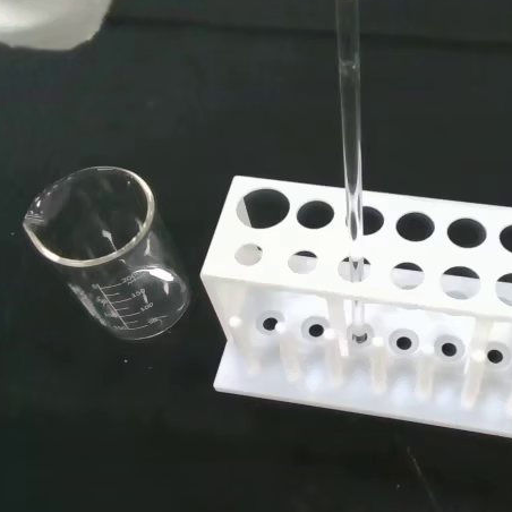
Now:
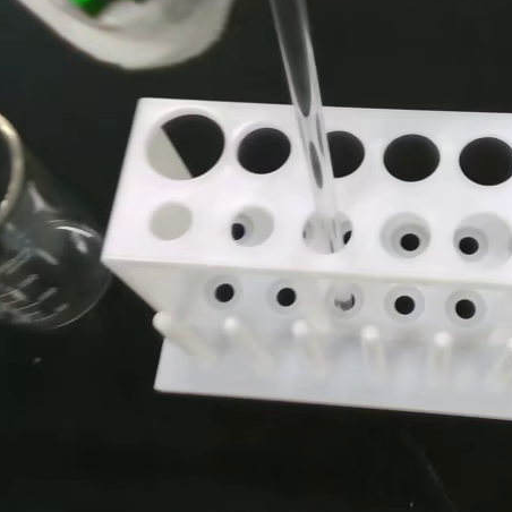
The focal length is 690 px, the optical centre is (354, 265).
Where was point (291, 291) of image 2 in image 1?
[320, 327]
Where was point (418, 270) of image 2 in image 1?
[414, 298]
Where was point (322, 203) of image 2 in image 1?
[353, 250]
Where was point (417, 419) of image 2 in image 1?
[407, 426]
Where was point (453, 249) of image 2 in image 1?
[439, 287]
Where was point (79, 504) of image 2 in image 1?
[147, 468]
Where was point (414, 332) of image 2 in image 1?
[409, 361]
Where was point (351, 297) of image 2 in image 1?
[364, 334]
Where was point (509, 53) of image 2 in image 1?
[495, 173]
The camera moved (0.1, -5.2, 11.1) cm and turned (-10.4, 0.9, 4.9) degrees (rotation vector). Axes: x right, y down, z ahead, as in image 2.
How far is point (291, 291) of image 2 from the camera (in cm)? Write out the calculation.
In image 1: (320, 327)
Lens distortion: small
With the camera's turn undone = (320, 327) rotated by (10.4, -0.9, -4.9) degrees = (309, 205)
Parallax in y = 205 - 291 = -86 px
Pixels from centre = 205 - 265 = -60 px
Depth = (focal length * move down - pixels from centre * move ahead) / parallax = (690 * (-5.2) - (-60) * 11.1) / (-86) = (-3588 - (-666)) / (-86) = -2922 / (-86) = 34.0 cm
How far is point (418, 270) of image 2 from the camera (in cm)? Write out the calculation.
In image 1: (414, 298)
Lens distortion: small
With the camera's turn undone = (414, 298) rotated by (10.4, -0.9, -4.9) degrees = (401, 168)
Parallax in y = 168 - 270 = -102 px
Pixels from centre = 168 - 265 = -97 px
Depth = (focal length * move down - pixels from centre * move ahead) / parallax = (690 * (-5.2) - (-97) * 11.1) / (-102) = (-3588 - (-1076.7)) / (-102) = -2511.3 / (-102) = 24.6 cm
